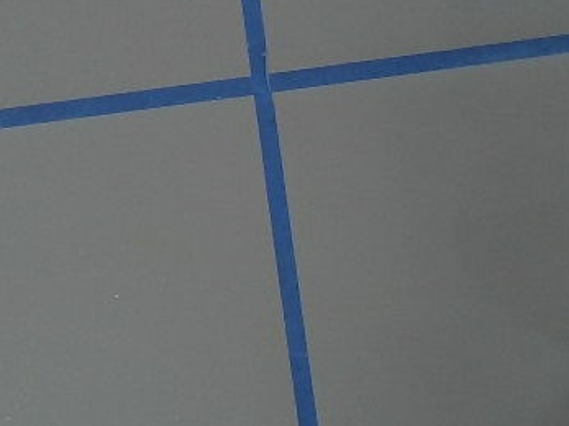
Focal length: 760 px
Input: Check whether the distance from the camera to pixel (300, 46) exceeds 29 centimeters. Yes or no?
Output: Yes
Input: what is distance between pixel (48, 413) and pixel (20, 380)
I need it in cm.
Output: Around 2 centimeters
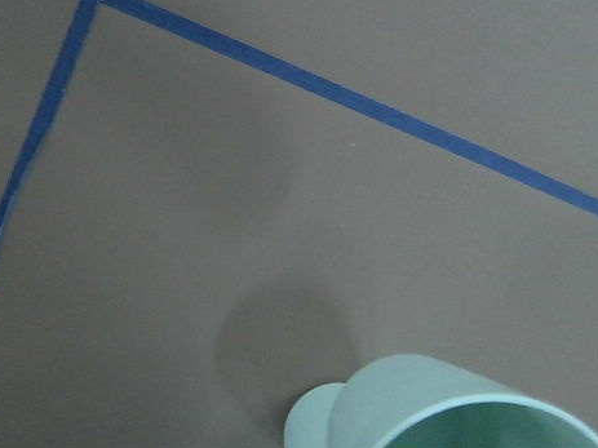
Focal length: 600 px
Input: Check whether the distance from the camera to pixel (577, 234) exceeds 71 centimeters. Yes or no?
Output: No
Input: what is distance between pixel (577, 234) and pixel (260, 386)
I need it in cm.
Output: Around 21 centimeters
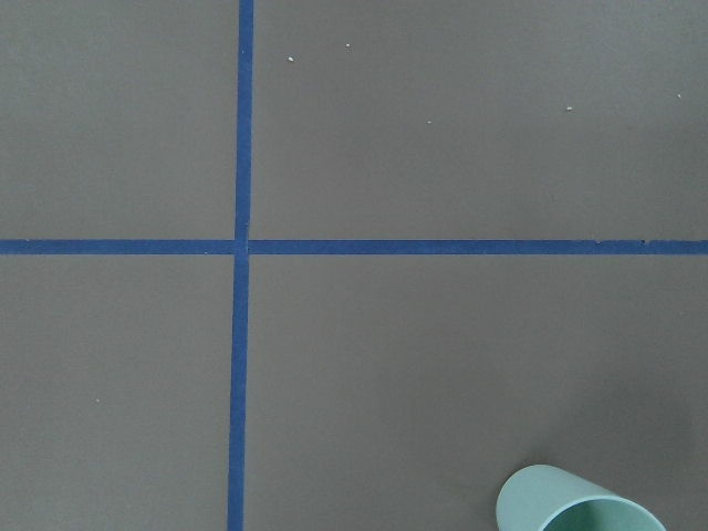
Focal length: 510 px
Input: Check whether the distance from the camera to pixel (29, 326) exceeds 10 centimeters. Yes or no?
Output: Yes
Input: what is distance between pixel (423, 273) and pixel (166, 387)
I need it in cm.
Output: Around 18 centimeters
